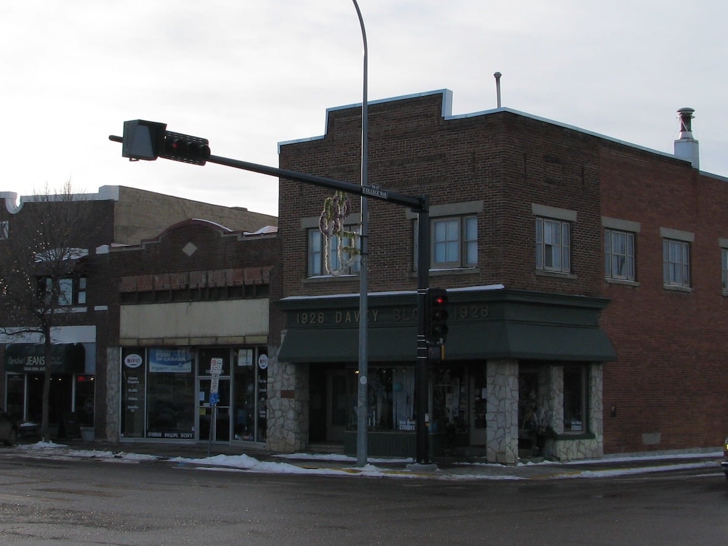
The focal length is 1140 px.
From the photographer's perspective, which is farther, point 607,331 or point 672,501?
point 607,331

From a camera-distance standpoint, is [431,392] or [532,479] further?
[431,392]

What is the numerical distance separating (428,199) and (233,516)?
13.4 metres

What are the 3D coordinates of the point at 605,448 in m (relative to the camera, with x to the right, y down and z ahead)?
(6.54, 4.76, 31.44)

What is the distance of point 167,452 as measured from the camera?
32.6 metres

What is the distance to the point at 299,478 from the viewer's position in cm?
2447

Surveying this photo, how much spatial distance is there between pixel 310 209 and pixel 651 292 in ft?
33.7

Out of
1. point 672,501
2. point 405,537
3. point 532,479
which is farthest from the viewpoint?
point 532,479

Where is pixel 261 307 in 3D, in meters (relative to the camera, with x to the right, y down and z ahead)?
(-3.07, 1.02, 33.87)

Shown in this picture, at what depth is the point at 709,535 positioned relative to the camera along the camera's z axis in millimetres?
14190

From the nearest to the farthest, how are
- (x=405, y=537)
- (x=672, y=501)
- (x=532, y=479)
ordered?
(x=405, y=537) < (x=672, y=501) < (x=532, y=479)

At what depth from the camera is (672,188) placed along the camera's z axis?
115ft

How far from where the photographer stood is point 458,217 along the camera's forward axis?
29.8 metres

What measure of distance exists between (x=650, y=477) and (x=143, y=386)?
17701 mm

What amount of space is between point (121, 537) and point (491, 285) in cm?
1626

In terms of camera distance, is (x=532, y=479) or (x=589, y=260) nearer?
(x=532, y=479)

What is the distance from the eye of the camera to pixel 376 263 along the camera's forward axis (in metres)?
31.1

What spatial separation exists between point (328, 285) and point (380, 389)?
3244 mm

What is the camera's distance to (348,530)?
14627 millimetres

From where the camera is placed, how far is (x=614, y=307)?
32278 mm

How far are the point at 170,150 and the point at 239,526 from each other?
743 cm

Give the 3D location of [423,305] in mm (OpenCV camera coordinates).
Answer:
(1342, 753, 26225)

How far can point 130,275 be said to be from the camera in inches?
1474
